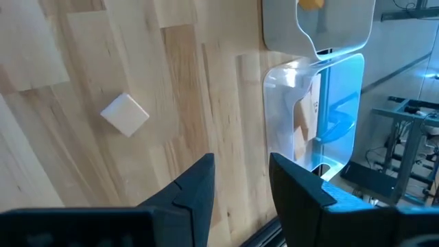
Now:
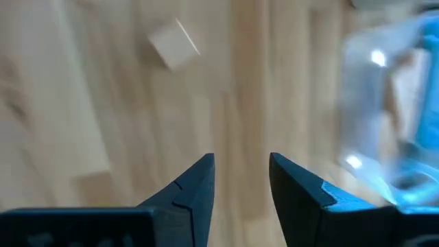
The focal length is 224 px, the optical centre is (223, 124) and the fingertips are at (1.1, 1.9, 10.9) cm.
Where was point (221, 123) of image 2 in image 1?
[174, 162]
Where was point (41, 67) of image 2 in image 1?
out of view
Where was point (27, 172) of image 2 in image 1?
out of view
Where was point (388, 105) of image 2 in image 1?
[299, 123]
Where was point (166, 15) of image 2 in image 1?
[115, 92]
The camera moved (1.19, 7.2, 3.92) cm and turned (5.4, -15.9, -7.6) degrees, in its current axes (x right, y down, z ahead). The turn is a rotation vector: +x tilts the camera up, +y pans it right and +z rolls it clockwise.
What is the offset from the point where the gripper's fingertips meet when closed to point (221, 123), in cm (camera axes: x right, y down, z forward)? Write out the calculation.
Match in image 1: (174, 162)
Lens distortion: small
Corrected for the turn = (174, 162) rotated by (-5.4, 15.9, 7.6) degrees = (231, 180)
Parallax in y = 180 − 123 = 57 px
Pixels from centre = 180 − 124 = 56 px
Depth = (focal length × move down − pixels from centre × move ahead) / parallax = (224 × 7.2 − 56 × 3.92) / 57 = (1612.8 − 219.52) / 57 = 1393.28 / 57 = 24.4 cm
Right of the camera = (x − centre x) × depth / focal length = (221 − 223) × 24.4 / 224 = -0.2 cm
Down from the camera = (y − centre y) × depth / focal length = (123 − 124) × 24.4 / 224 = -0.1 cm
From the fingertips = (right, down, depth) − fingertips = (-0.2, -0.1, 24.4) − (1.1, 1.9, 10.9) = (-1.3, -2.0, 13.5) cm
Between the fingers? no
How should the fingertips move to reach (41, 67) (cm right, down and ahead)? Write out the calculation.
Match in image 1: out of view, so can't triangulate
Depth ≈ 17.2 cm
Right of the camera ≈ -14.2 cm
Down from the camera ≈ -4.4 cm
From the fingertips = (right, down, depth) − fingertips = (-14.2, -4.4, 17.2) − (1.1, 1.9, 10.9) = (-15.3, -6.3, 6.3) cm
Between the fingers? no
